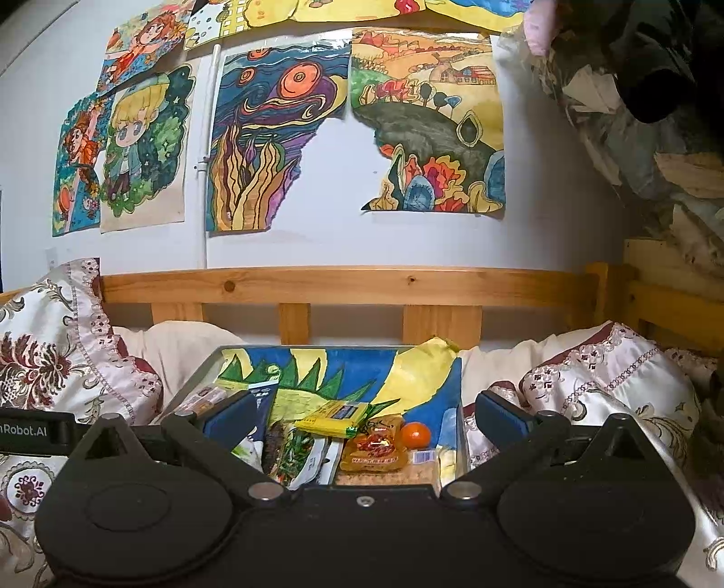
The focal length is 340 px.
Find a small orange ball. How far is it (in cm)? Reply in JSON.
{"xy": [416, 433], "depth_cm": 31.4}
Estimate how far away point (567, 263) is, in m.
0.519
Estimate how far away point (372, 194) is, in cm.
53.2
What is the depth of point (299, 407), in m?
0.409
